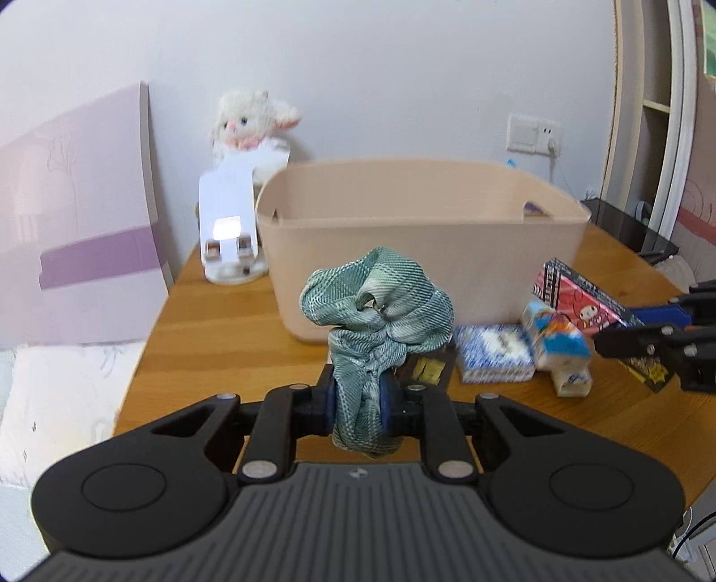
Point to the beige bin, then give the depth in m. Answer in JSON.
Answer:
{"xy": [421, 242], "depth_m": 0.229}

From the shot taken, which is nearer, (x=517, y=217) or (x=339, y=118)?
(x=517, y=217)

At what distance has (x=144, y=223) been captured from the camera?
0.55 m

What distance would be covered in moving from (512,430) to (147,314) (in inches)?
29.51

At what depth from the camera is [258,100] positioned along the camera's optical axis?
19.41 inches

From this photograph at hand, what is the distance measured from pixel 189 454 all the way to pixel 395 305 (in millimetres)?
93

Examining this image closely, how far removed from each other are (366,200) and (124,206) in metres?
0.49

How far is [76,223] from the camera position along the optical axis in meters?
0.51

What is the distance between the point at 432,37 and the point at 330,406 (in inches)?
28.98

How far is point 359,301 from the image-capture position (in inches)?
5.26

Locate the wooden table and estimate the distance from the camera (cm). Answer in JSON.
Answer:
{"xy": [215, 323], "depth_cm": 32.5}

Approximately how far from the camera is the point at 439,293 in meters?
0.14

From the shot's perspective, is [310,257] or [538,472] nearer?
[538,472]

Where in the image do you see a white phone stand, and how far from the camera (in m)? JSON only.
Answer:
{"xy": [228, 233], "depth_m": 0.357}

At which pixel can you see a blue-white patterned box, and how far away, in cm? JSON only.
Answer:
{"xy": [495, 352], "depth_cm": 25.2}

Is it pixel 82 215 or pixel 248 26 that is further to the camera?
pixel 82 215

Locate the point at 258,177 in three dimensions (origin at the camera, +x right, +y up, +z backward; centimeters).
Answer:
(-14.9, 16.8, -46.3)

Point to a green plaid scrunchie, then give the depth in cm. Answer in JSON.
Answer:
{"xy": [378, 309], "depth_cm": 13.4}

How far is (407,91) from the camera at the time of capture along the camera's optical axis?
0.60 m

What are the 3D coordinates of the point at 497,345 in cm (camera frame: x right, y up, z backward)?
(11.4, -4.5, -25.6)

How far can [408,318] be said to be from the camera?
13.4 cm

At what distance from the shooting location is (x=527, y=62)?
584 mm
